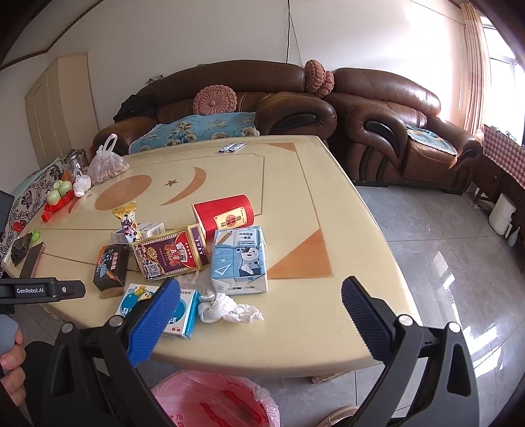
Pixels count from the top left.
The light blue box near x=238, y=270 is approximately 6.4 cm in width.
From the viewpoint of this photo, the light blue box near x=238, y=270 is 22.2 cm away.
